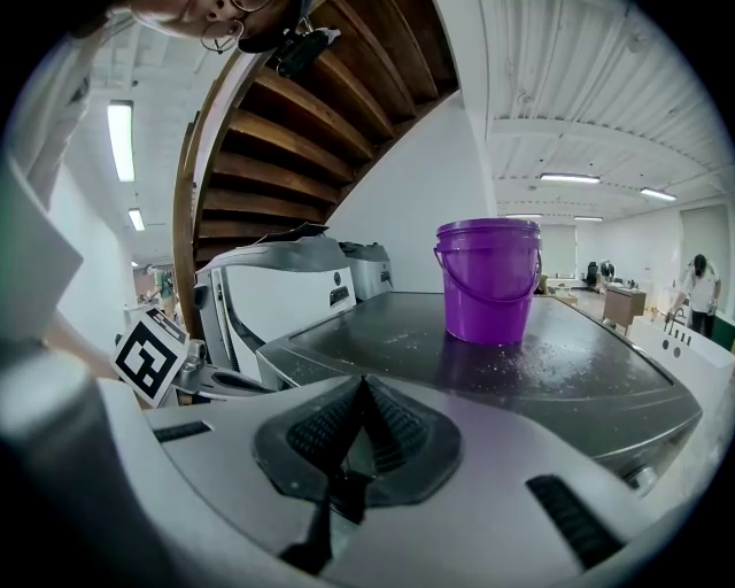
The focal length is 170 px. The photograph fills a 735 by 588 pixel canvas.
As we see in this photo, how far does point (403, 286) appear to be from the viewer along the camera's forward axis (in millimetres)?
1564

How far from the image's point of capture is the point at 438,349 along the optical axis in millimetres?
228

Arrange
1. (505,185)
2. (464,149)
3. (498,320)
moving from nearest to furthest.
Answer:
(498,320)
(464,149)
(505,185)

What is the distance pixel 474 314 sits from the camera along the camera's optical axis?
0.722 ft

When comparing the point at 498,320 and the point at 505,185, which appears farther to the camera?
the point at 505,185

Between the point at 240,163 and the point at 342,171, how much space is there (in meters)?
0.858

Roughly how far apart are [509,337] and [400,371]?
0.169 meters

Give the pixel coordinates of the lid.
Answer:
(551, 356)

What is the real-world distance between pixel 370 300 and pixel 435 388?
1.412ft

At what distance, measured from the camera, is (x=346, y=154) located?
1258 mm

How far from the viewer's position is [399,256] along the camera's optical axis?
1524mm

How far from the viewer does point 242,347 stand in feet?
1.602

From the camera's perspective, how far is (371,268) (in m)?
1.152

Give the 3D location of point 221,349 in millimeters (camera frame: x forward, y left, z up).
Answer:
(550, 588, -236)

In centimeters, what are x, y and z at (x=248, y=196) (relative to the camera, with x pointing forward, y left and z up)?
(109.4, 93.1, 73.5)

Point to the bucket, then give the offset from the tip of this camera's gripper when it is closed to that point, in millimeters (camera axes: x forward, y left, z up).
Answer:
(488, 281), offset (91, -164, 65)

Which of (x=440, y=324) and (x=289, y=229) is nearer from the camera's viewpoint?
(x=440, y=324)

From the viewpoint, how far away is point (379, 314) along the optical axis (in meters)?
0.417

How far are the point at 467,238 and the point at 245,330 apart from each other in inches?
24.72
